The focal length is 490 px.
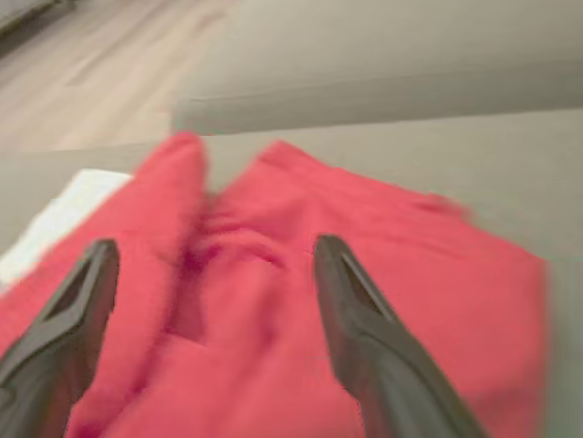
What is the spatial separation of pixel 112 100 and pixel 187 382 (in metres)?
1.529

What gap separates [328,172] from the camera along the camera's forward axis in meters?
0.280

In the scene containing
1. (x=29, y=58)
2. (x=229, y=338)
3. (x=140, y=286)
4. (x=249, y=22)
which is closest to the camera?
(x=229, y=338)

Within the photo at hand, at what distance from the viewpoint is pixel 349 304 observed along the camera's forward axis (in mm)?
91

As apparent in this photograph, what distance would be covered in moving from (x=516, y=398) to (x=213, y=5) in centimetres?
224.0

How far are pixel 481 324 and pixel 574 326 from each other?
43 mm

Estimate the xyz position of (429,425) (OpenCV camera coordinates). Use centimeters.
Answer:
(1.8, 2.7, 6.8)

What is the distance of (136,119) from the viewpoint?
1.356m

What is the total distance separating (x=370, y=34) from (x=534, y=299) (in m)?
0.410

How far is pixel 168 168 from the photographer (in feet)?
0.854

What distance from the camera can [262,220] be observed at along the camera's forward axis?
0.246 m

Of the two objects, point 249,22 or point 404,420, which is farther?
point 249,22

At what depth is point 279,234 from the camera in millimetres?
241

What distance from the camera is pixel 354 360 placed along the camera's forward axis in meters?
0.084

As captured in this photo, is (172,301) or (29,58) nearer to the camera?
(172,301)

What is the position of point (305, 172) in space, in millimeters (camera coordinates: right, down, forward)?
(7, -27, 285)

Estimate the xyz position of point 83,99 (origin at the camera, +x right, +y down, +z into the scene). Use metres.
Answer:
(-0.723, -0.416, 1.593)

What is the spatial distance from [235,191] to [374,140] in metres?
0.111

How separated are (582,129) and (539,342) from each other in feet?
0.593

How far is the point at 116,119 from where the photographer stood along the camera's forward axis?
1.391m

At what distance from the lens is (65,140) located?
4.460ft

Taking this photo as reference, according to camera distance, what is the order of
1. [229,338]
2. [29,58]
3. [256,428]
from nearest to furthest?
[256,428], [229,338], [29,58]

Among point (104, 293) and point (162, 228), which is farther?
point (162, 228)
